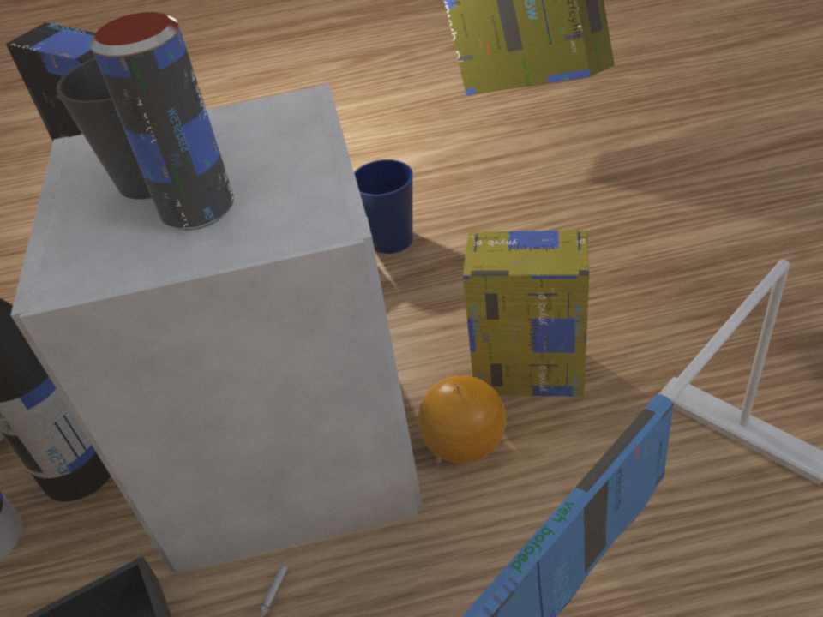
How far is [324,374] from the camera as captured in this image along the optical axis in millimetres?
597

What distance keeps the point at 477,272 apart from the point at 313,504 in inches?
9.80

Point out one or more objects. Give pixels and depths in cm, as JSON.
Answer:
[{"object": "can", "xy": [165, 117], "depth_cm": 49.5}]

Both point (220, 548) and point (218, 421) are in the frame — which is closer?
point (218, 421)

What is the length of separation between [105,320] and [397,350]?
0.417 meters

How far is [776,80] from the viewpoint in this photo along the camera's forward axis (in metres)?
1.218

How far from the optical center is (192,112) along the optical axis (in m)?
0.506

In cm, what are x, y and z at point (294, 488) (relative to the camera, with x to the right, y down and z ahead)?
(-9.8, 15.1, 67.9)

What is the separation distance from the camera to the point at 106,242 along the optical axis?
21.93 inches

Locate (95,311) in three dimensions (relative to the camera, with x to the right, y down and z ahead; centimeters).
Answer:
(-20.2, 0.2, 51.8)

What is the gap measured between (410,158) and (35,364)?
2.088 ft

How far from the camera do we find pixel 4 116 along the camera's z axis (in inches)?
56.11

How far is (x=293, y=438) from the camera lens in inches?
25.07

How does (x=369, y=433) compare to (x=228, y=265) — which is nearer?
(x=228, y=265)

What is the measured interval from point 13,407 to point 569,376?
51.0 centimetres

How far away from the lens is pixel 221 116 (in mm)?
669

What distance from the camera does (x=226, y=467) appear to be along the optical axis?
64.4 centimetres

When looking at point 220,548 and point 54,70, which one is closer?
point 220,548
